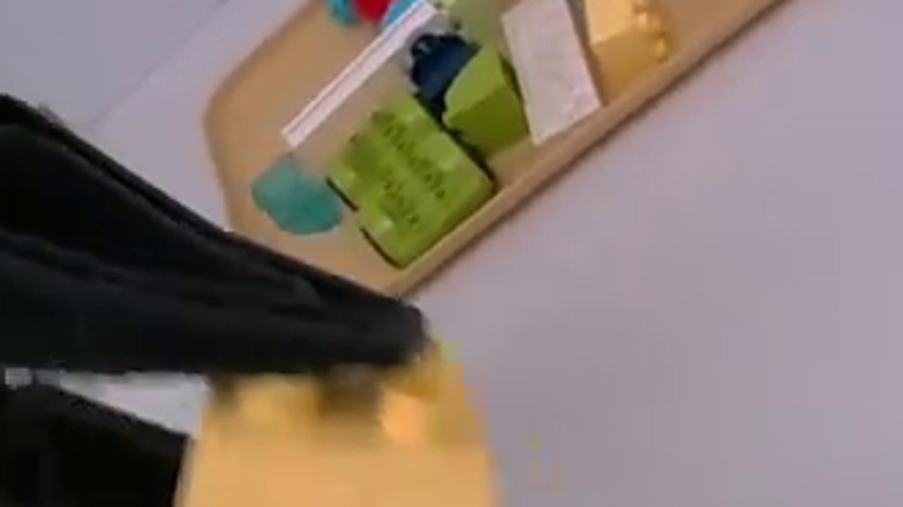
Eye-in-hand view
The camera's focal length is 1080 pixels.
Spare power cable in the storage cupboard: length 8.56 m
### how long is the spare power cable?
8.56 m

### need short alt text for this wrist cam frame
Gripper holding a yellow-orange block near a tray of toy pieces

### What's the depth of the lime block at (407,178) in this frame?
49.5cm

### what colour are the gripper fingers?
The gripper fingers are black.

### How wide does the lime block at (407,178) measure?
5.8cm

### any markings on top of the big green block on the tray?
Rows of small dark markings

